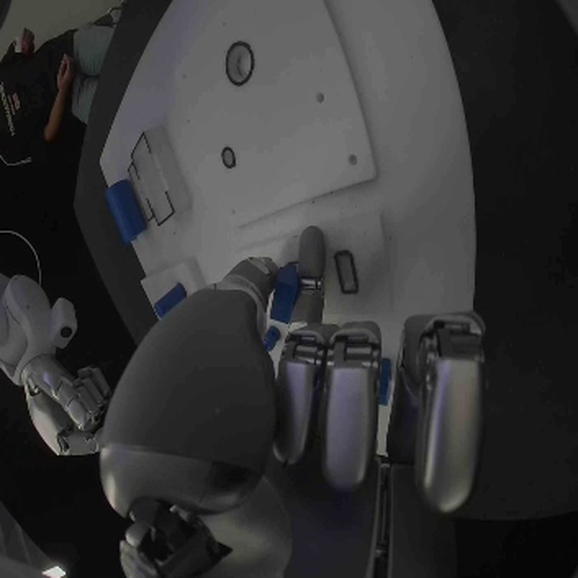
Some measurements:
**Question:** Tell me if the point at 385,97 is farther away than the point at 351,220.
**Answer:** No.

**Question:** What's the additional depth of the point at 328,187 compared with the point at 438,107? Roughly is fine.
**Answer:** 4 centimetres.

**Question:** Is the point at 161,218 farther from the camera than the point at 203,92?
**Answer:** Yes.

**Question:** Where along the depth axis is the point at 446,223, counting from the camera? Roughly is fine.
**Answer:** 10 centimetres.

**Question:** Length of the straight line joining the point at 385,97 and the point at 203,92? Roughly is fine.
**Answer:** 11 centimetres.

